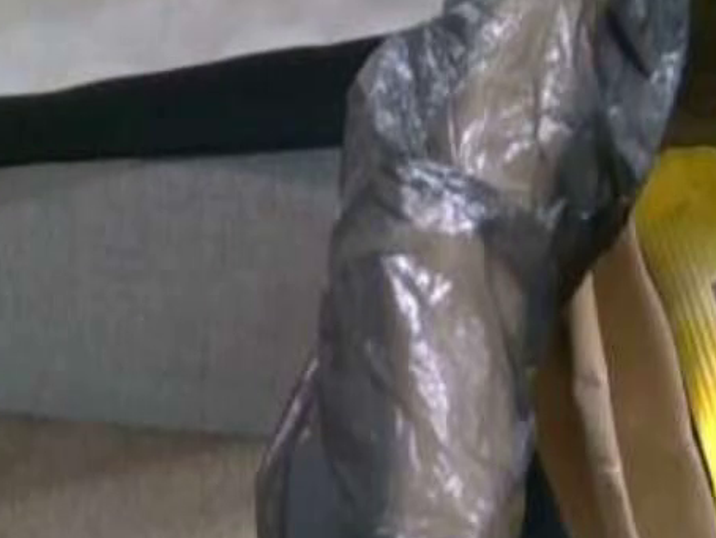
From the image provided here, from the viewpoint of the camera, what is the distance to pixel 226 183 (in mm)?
425

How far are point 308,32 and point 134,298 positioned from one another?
178 millimetres

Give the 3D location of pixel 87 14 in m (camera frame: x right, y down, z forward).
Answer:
(-0.106, -0.074, 0.306)

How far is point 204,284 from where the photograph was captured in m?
0.460

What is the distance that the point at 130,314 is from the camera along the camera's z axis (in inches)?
18.32

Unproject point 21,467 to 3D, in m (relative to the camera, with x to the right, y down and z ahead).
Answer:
(-0.222, 0.097, 0.491)

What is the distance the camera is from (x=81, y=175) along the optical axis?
1.350 ft

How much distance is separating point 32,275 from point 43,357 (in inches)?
2.08

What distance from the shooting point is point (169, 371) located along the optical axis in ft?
1.626

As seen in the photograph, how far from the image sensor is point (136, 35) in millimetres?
324

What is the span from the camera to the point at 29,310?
1.496ft

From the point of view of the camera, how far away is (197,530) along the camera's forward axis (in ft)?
1.646

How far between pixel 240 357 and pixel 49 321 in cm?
11.8

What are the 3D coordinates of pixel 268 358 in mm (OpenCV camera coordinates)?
(-59, 44, 500)

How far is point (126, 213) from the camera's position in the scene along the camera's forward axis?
42.8cm

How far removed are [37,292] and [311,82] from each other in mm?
192

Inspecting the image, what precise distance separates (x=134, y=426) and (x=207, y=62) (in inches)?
9.82
